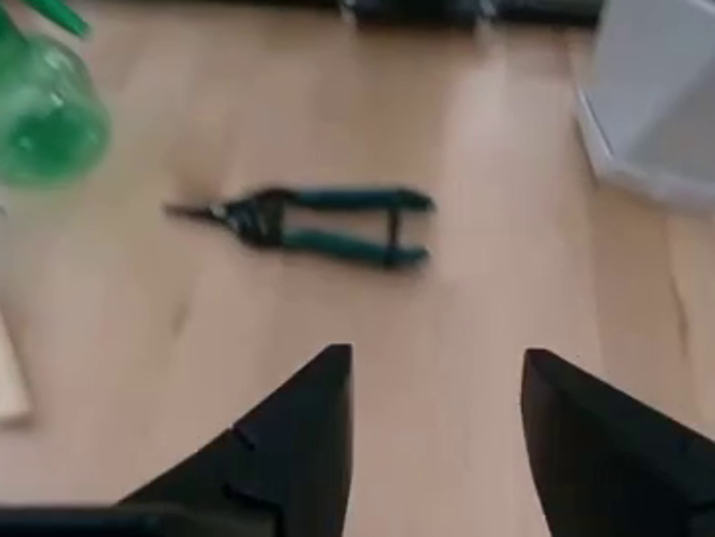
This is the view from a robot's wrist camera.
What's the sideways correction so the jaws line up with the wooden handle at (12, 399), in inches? 8.0 in to the left
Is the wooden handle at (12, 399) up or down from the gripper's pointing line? down
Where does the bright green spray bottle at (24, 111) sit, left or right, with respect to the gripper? left
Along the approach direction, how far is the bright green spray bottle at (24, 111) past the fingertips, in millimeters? 298 mm
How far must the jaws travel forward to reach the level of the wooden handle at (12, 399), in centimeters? 19.0 cm
